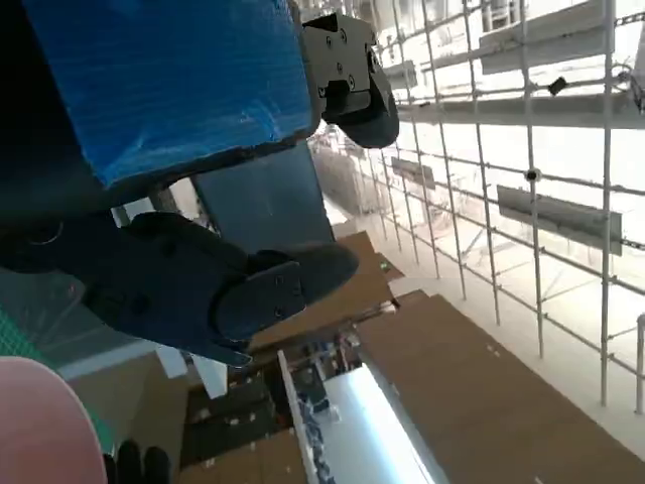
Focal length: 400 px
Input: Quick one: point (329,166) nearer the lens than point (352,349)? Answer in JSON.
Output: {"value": false}
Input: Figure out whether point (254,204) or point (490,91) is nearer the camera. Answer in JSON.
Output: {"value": "point (254,204)"}
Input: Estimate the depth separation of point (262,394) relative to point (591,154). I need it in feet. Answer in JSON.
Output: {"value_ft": 2.0}
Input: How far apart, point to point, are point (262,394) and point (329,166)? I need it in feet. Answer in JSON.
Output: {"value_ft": 9.9}
